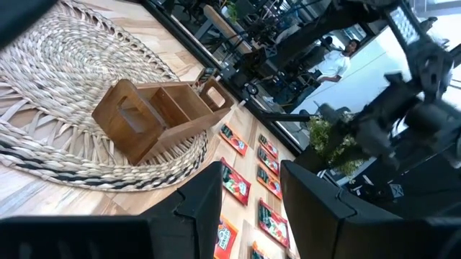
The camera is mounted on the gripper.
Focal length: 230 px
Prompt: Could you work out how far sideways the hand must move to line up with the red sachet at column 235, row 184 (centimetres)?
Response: Left: 0.4cm

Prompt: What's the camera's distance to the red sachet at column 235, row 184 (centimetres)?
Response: 39.4cm

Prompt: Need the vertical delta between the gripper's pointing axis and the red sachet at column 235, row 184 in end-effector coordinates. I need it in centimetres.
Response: Down: 16.3cm

